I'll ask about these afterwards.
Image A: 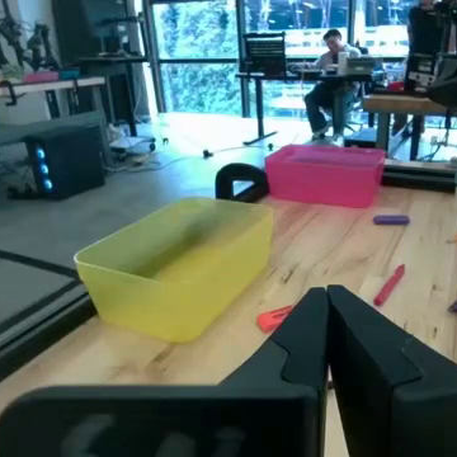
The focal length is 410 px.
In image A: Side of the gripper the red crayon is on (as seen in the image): right
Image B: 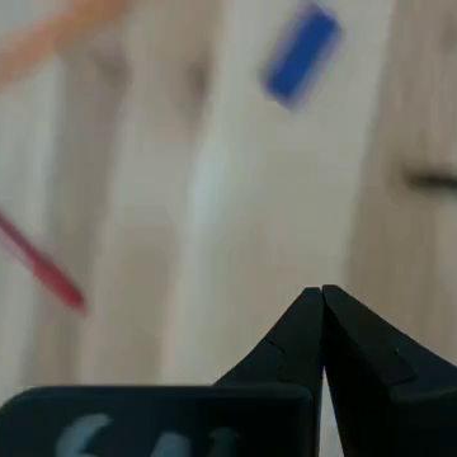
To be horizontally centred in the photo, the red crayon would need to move right.
